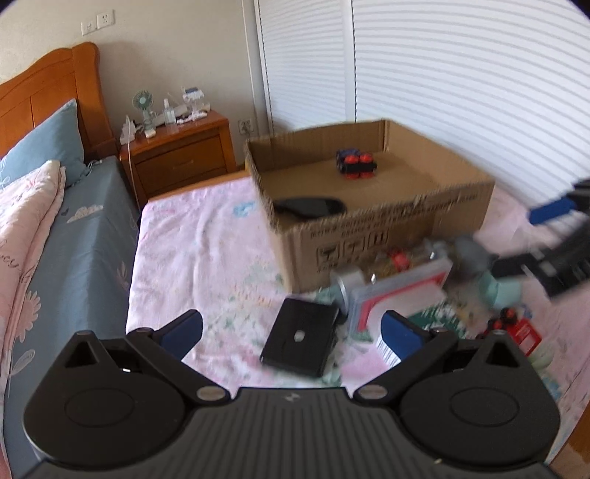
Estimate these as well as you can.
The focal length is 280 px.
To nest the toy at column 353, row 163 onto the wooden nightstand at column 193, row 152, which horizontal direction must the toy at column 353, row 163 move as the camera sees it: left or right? left
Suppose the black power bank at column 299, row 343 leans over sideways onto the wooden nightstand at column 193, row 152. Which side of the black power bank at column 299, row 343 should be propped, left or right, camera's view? left
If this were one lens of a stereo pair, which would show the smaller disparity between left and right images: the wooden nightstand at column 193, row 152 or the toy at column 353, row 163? the wooden nightstand
